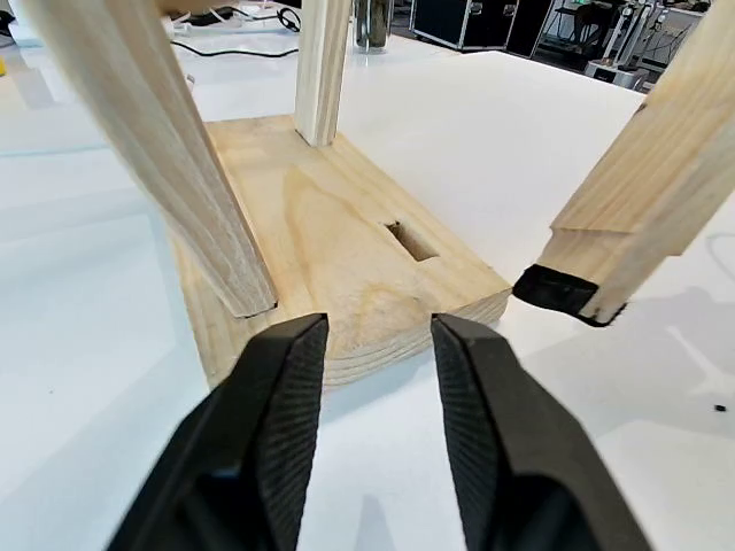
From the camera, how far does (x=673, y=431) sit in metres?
0.145

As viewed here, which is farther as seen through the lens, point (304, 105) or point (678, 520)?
point (304, 105)

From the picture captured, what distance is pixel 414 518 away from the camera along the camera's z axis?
116 millimetres

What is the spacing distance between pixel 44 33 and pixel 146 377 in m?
0.117

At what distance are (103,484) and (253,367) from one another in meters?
0.094

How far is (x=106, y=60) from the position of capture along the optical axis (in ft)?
0.234

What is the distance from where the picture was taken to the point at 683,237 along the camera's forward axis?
4.33 inches

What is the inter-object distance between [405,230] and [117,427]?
15.6 cm

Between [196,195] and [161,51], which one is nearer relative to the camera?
[161,51]

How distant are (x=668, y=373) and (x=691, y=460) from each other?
0.143ft

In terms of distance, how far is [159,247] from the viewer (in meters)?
0.198

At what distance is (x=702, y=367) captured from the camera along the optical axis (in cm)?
17.0

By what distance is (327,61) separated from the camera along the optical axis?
219 mm

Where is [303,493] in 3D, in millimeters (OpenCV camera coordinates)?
(-16, 42, 76)

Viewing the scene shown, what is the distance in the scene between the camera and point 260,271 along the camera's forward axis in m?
0.131

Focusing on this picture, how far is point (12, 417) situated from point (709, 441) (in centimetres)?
27.4

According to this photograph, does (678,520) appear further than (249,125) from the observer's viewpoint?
No

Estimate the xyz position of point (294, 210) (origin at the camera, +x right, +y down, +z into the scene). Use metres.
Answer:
(-0.045, -0.051, 0.196)

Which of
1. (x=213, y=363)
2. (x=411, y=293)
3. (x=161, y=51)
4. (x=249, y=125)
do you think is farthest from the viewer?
(x=249, y=125)

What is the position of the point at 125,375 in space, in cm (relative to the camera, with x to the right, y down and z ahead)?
(-10.1, 3.0, 14.2)

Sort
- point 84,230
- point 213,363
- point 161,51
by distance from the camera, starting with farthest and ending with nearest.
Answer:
1. point 84,230
2. point 213,363
3. point 161,51

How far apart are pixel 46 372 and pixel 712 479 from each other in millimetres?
267

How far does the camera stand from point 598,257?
115 mm
